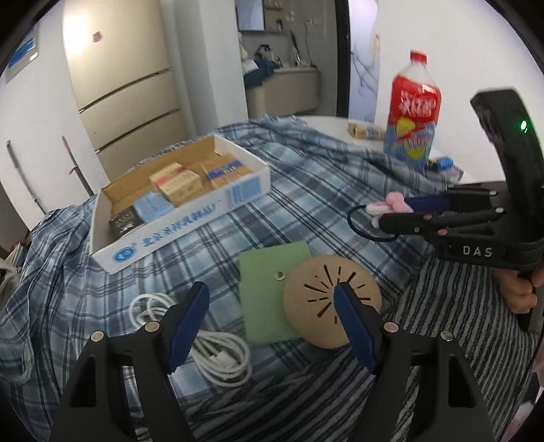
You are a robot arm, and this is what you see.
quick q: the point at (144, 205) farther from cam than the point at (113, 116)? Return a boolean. False
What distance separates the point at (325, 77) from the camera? 159.4 cm.
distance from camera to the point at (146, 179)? 31.8 cm.
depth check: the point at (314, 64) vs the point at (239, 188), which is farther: The point at (314, 64).
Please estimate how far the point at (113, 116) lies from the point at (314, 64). 182.0 cm.
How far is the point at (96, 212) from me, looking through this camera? 22.3 cm.
